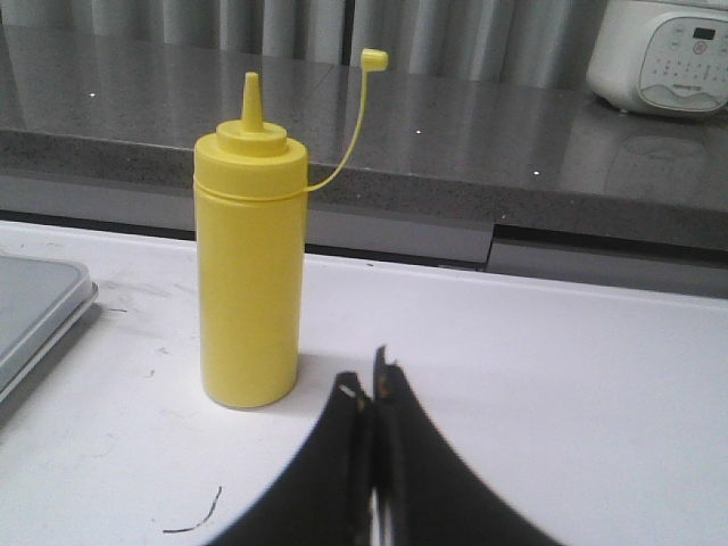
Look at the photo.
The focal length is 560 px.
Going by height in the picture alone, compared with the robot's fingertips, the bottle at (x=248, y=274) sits higher.
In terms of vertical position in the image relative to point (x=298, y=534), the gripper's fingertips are further up.
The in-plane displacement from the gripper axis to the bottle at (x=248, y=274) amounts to 0.067 meters left and 0.046 meters down.
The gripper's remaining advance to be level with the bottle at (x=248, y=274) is 0.191 meters.
